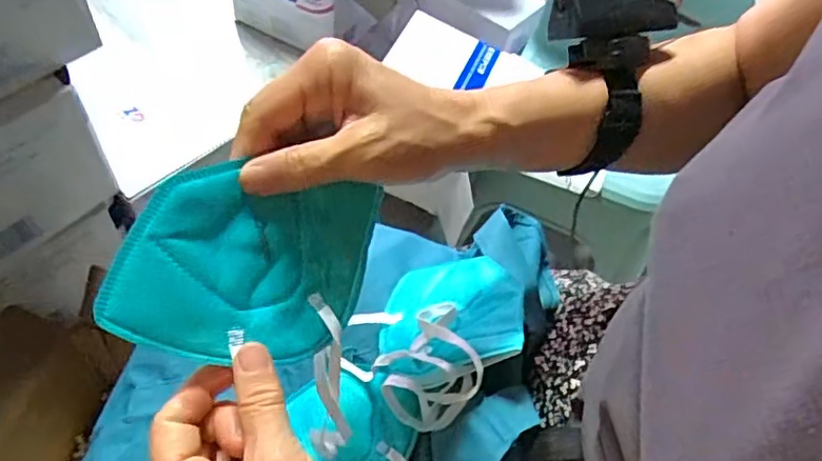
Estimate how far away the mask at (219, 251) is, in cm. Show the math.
Endpoints: (108, 270), (365, 268)
True span ≈ 12.8 cm
Apparent span = √((365 − 108)² + (270 − 268)²) = 257 px
Focal length ≈ 620 px
Distance = focal length × true span / apparent span = 620 × 12.8 / 257 = 30.9 cm
